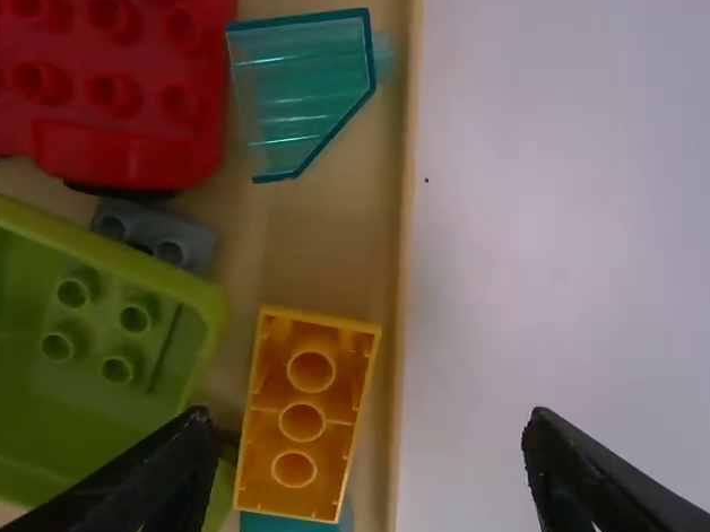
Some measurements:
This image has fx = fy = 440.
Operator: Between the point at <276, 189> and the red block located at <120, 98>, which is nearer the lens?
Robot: the red block located at <120, 98>
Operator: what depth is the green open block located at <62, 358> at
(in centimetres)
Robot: about 12 centimetres
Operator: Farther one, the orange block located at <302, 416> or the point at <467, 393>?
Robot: the point at <467, 393>
